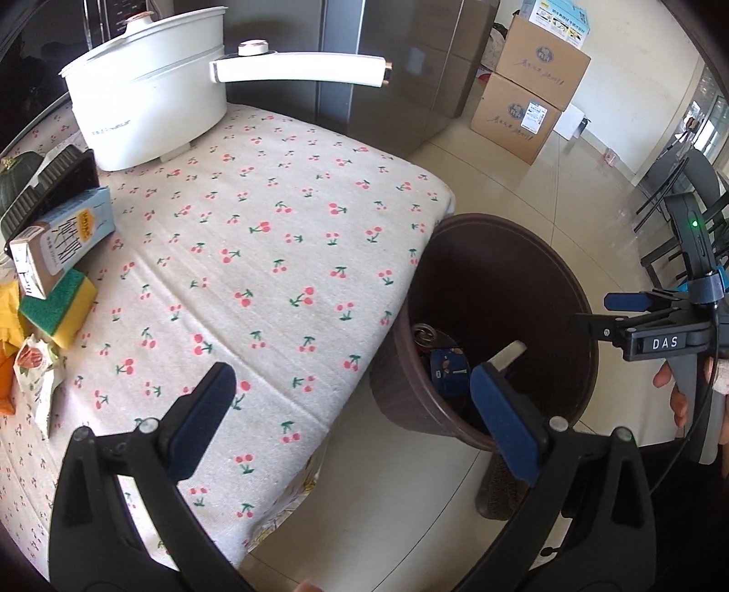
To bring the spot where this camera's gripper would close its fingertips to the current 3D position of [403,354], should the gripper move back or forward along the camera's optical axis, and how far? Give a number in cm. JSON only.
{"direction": "forward", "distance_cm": 7.7}

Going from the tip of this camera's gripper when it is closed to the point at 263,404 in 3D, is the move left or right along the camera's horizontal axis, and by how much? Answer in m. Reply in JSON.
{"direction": "left", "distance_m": 0.051}

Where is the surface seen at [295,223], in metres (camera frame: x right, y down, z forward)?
(-0.046, -0.052, 0.222)

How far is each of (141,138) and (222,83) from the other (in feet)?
0.41

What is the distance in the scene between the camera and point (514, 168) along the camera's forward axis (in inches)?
35.15

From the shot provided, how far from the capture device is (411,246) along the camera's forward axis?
0.22 m

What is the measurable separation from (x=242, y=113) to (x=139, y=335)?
0.34 m

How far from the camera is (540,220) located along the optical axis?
0.76 meters

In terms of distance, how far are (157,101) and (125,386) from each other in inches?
10.92

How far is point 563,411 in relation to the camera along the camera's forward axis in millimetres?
210

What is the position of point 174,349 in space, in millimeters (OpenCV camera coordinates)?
(-117, 41, 155)

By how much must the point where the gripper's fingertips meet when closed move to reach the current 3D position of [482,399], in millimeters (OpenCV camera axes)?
(49, 7, -39)

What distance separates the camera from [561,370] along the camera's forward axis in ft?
0.88

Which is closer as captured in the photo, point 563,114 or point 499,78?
point 499,78

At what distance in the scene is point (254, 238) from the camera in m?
0.21

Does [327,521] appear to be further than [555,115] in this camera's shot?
No

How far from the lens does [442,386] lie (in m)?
0.45

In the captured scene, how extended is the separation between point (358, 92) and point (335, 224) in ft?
0.97

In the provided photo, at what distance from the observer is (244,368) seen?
15.6 cm

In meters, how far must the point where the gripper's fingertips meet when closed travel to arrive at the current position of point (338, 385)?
0.04

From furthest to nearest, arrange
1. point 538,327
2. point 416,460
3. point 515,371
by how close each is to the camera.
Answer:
point 416,460 → point 515,371 → point 538,327

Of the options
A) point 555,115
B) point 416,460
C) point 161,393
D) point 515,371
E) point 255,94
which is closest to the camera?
point 161,393

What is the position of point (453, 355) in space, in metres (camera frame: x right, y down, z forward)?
(0.187, 0.127, 0.484)

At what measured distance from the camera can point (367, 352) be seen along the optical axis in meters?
0.17

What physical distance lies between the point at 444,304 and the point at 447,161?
0.59 m

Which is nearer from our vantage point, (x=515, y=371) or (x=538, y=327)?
(x=538, y=327)

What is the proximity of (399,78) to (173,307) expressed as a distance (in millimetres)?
532
